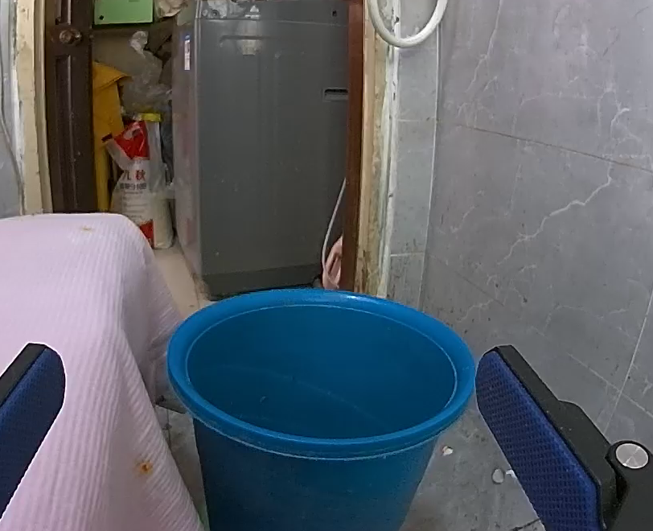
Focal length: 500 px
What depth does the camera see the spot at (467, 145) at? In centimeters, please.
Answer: Approximately 91.2 centimeters.
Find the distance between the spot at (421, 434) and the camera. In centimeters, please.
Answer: Somewhere near 32.8 centimeters.
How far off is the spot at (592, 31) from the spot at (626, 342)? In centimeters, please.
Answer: That's roughly 42.4 centimeters.
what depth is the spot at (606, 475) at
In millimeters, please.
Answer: Depth: 69 millimeters.
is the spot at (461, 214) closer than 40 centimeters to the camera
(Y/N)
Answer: N
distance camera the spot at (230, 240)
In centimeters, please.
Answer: About 136.2 centimeters.
